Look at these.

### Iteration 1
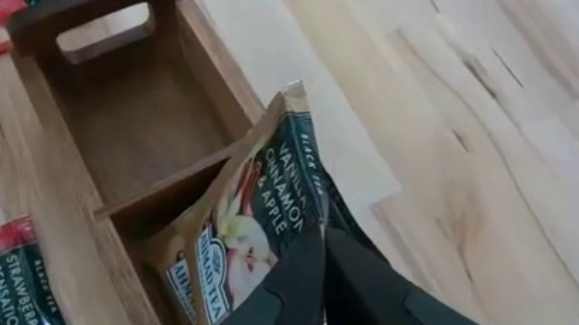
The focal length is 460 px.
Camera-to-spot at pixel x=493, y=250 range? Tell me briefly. About 8.9 inches.
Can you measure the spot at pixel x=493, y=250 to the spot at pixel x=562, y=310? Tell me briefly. ~1.6 inches
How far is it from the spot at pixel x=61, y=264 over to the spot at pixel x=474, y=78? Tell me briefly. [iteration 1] Around 9.3 inches.

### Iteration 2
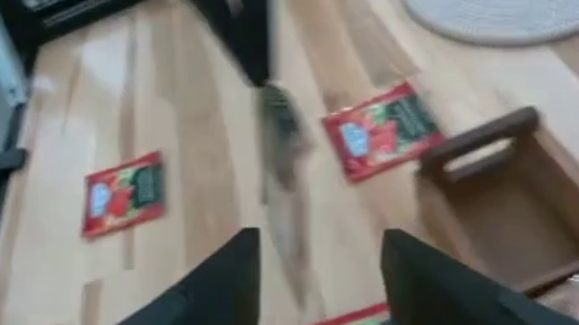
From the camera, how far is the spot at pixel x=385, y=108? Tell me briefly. It's about 14.2 inches away.
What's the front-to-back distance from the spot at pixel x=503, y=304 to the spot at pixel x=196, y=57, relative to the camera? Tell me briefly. Roughly 16.1 inches farther from the camera.
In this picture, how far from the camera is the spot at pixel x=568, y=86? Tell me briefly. The camera is 12.9 inches from the spot at pixel x=568, y=86.

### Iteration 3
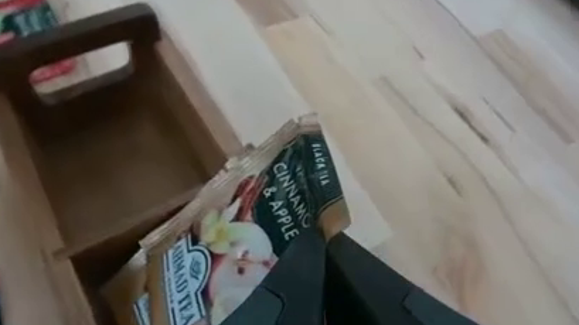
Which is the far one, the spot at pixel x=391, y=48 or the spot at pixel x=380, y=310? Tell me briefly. It's the spot at pixel x=391, y=48.
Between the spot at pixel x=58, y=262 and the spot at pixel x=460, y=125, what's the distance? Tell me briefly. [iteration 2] Somewhere around 13.1 inches.

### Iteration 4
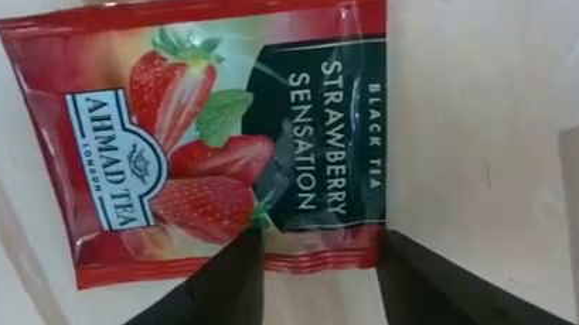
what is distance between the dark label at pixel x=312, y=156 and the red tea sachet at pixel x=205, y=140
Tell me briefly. About 0.7 inches apart.

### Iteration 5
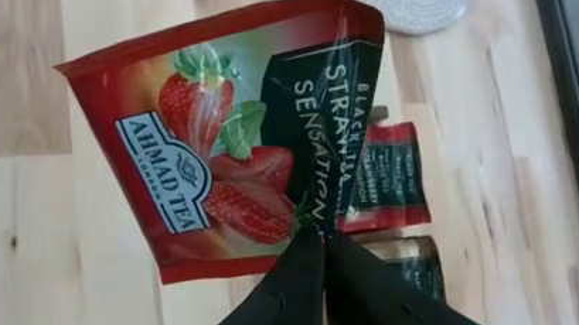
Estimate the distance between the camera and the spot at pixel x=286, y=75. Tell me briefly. The depth is 3.9 inches.
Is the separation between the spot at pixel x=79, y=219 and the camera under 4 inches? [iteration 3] nope
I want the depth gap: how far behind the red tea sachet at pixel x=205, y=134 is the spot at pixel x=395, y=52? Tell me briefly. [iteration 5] Close to 12.0 inches.
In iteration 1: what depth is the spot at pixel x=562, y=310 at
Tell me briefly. The depth is 8.6 inches.
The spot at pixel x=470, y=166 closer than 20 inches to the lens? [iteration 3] yep
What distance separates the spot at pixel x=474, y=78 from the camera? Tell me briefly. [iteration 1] It's 10.5 inches away.
